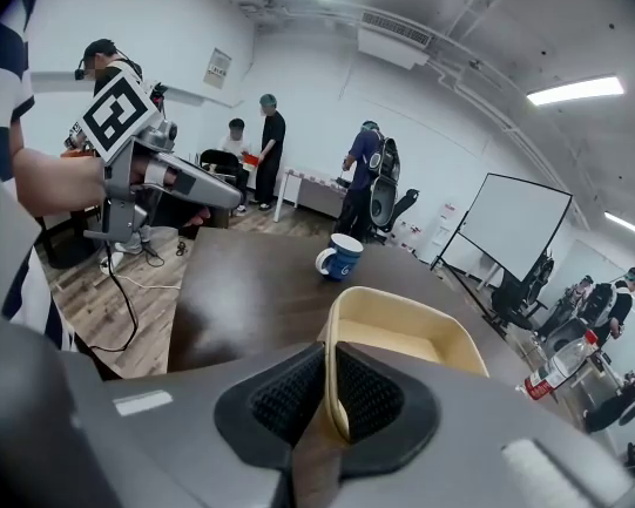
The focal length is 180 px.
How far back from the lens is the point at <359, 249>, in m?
~0.4 m

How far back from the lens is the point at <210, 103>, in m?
~2.1 m

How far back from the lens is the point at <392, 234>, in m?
~3.1 m

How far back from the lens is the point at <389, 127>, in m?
~2.4 m

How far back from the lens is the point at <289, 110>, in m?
~2.5 m

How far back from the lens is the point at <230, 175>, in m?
~2.1 m

